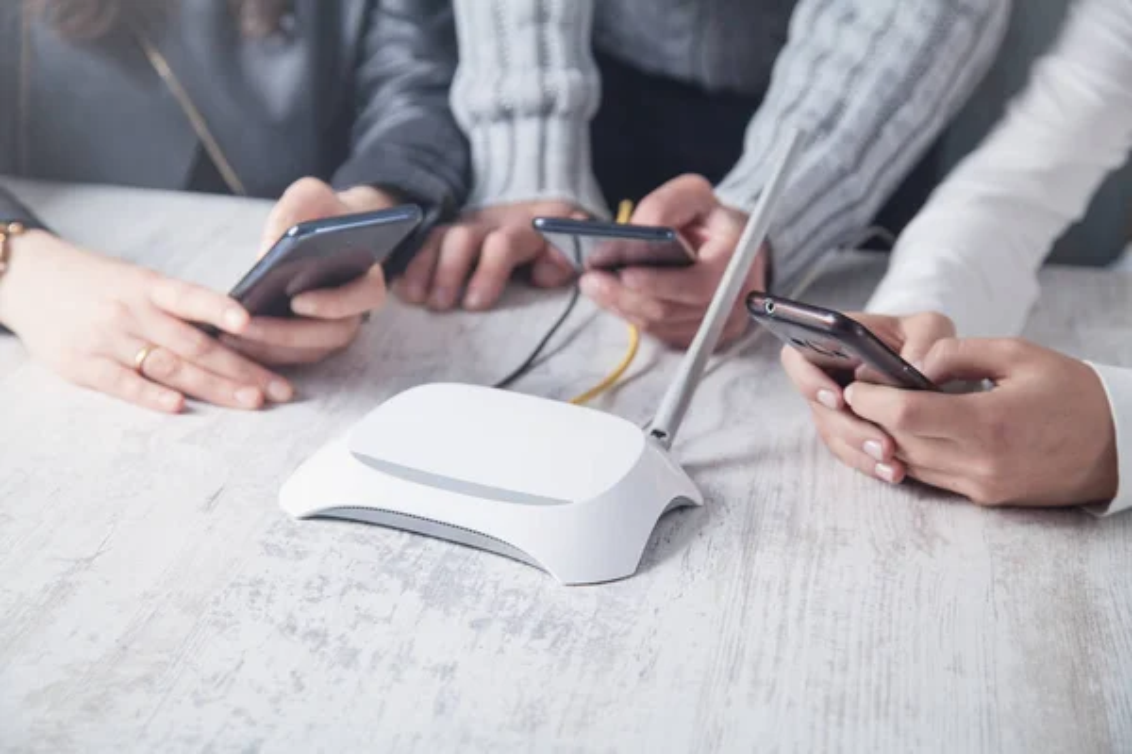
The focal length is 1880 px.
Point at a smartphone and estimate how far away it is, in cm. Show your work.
Pixel: (323, 257)
Edges: (234, 298), (421, 212)
Span in pixels = sqrt((421 - 234)^2 + (298 - 212)^2) = 206 px
Actual span ≈ 9.8 cm
Distance from the camera = focal length * actual span / span in pixels = 1880 * 9.8 / 206 = 89.4 cm
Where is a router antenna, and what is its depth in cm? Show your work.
Pixel: (725, 296)
Edges: (661, 443), (797, 131)
Span in pixels = sqrt((797 - 661)^2 + (443 - 131)^2) = 340 px
Actual span ≈ 16.6 cm
Distance from the camera = focal length * actual span / span in pixels = 1880 * 16.6 / 340 = 91.8 cm
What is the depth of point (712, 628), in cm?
77.8
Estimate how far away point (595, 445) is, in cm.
82.4
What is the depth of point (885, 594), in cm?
79.9
